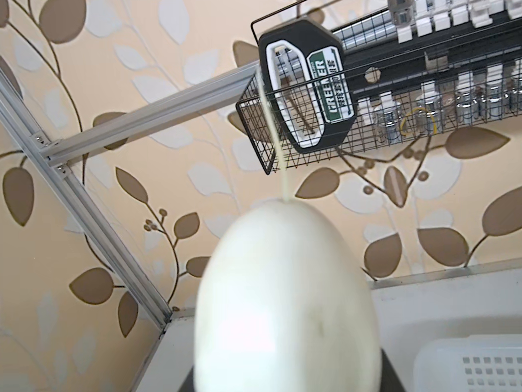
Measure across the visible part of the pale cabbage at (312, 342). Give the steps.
Physical span ≈ 4.2 cm
Edges: (194, 342), (380, 342)
Span in the image = 380 − 194 = 186 px
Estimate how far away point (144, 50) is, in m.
0.522
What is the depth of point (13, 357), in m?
0.539
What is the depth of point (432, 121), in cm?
32.6
